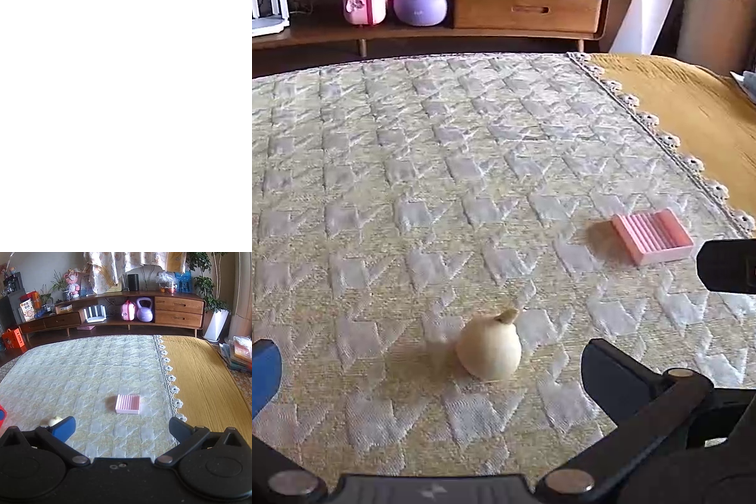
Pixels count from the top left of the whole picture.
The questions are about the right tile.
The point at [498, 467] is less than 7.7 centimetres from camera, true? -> Nope
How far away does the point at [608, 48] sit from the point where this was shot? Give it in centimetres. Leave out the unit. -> 160.4
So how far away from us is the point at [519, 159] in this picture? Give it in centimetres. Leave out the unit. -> 34.0
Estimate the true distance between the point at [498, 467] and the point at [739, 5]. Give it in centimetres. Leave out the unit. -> 175.9
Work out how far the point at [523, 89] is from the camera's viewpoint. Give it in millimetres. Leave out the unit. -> 422
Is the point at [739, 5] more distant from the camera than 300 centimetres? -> Nope
